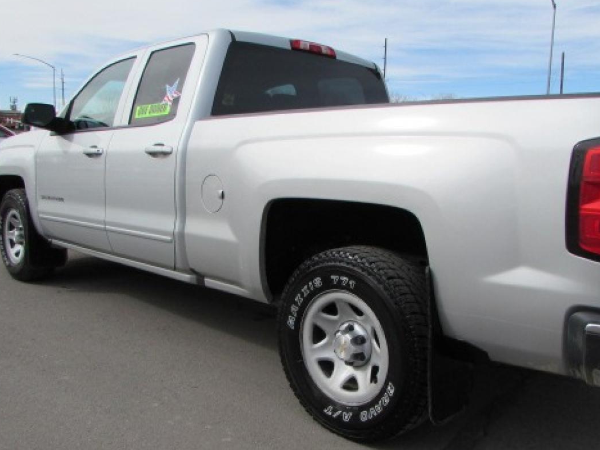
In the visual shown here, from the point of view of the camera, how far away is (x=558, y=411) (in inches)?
126

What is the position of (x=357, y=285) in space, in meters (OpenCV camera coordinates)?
(0.25, 0.26, 2.67)

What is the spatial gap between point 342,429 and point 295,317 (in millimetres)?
562

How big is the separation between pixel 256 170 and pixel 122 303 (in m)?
2.54

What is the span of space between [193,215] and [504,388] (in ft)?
6.73

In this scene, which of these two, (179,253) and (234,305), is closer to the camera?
(179,253)

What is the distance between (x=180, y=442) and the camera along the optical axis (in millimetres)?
2826

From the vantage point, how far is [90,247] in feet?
15.8

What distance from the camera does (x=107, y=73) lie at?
490 centimetres

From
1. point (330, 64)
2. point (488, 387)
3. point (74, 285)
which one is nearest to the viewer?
point (488, 387)

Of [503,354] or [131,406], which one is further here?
[131,406]

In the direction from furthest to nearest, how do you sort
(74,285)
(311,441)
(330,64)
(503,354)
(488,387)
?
(74,285) > (330,64) > (488,387) > (311,441) > (503,354)

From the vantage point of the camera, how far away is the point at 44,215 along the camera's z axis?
5.23m

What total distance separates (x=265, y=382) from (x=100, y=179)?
1.96m

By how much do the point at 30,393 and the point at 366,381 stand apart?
1860 mm

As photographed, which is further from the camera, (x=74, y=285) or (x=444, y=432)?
(x=74, y=285)

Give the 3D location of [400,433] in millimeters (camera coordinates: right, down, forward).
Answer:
(445, 921, 2698)

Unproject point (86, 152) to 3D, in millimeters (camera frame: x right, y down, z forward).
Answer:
(-1574, -533, 4570)

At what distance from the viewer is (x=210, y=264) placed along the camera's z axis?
357 cm

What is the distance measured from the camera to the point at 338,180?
2740mm

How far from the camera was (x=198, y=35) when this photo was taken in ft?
13.1

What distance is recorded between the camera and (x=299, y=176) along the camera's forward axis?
291 cm

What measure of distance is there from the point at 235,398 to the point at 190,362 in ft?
2.00
